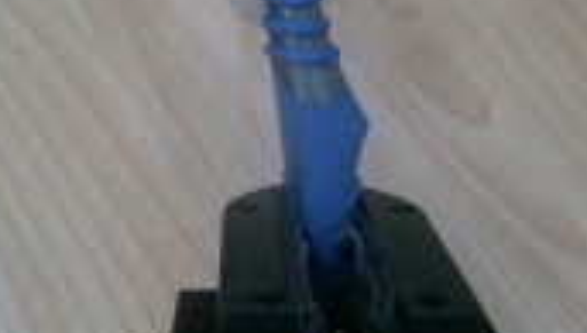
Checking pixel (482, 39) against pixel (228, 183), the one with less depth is pixel (228, 183).
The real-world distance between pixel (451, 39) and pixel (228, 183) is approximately 9 centimetres.
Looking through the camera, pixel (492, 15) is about 25 centimetres away.
